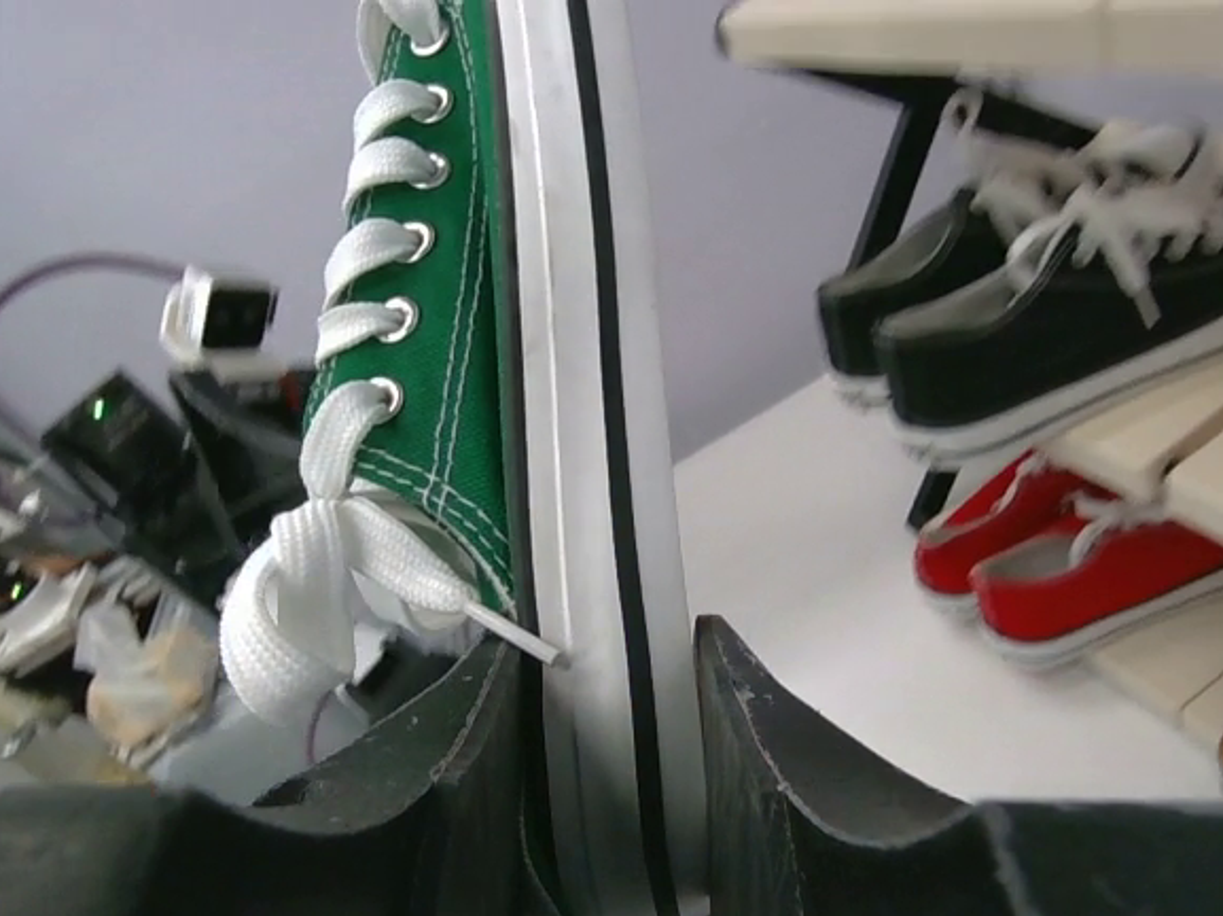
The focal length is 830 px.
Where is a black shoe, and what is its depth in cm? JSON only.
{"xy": [1147, 276], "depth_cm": 35.8}
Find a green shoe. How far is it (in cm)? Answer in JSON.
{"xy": [484, 465], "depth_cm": 14.7}
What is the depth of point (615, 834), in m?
0.121
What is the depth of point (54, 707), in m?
1.459
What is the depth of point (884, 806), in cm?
6.7
